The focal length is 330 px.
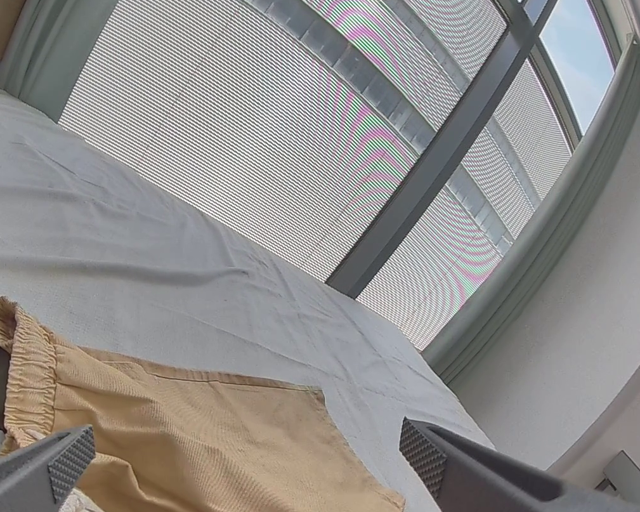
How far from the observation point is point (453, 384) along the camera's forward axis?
5.861 ft

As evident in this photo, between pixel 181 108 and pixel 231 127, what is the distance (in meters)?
0.181

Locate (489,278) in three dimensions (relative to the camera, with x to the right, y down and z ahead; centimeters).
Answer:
(88.1, 11.1, 165.5)

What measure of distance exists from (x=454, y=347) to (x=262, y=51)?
5.298 feet

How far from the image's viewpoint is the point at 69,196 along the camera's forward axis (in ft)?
1.504

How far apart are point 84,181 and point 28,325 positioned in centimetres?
52.3

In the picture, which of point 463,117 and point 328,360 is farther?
point 463,117

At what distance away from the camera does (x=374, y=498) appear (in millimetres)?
361

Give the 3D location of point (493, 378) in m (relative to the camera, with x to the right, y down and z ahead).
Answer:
(0.955, 0.634, 1.654)

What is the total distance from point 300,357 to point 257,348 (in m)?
0.115

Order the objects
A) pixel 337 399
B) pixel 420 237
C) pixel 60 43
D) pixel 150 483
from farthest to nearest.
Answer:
pixel 420 237, pixel 60 43, pixel 337 399, pixel 150 483

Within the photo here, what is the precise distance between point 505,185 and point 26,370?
181.1cm

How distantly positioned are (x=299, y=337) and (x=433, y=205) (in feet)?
3.242

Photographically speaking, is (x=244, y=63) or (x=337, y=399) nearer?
(x=337, y=399)

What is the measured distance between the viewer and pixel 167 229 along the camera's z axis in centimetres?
66.2

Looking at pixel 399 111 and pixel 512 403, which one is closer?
pixel 399 111

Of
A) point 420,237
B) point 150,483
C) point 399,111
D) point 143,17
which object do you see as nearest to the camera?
point 150,483

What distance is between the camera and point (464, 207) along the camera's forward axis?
1.490 meters

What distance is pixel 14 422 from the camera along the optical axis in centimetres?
12.0

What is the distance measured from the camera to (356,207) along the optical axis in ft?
4.556

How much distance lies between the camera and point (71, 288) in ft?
0.999

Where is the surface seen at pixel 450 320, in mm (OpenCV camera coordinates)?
(693, 330, 1704)

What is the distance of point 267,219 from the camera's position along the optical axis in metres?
1.241
